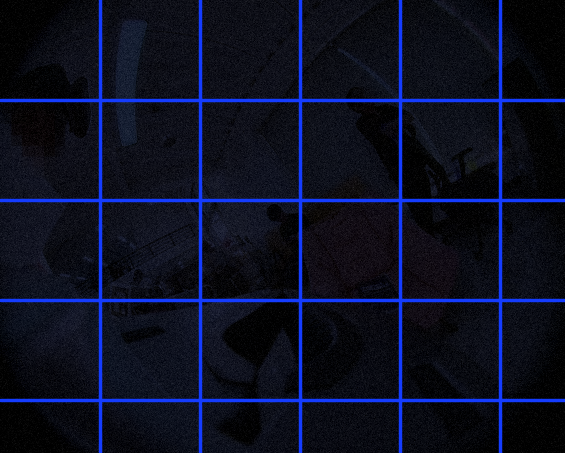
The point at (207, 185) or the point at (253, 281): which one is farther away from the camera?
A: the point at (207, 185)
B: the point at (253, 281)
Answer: A
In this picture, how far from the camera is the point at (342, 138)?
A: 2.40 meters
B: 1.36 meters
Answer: B
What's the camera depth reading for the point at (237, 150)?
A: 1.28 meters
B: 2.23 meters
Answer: B
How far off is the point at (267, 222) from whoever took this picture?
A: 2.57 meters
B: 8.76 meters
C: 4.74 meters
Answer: A
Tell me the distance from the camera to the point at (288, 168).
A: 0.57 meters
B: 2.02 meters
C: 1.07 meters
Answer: B
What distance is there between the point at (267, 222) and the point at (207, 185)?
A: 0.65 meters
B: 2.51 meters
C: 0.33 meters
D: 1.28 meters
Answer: B
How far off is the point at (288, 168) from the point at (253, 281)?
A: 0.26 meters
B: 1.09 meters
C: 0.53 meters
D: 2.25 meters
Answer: D
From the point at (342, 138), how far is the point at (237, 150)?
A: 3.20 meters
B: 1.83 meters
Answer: B
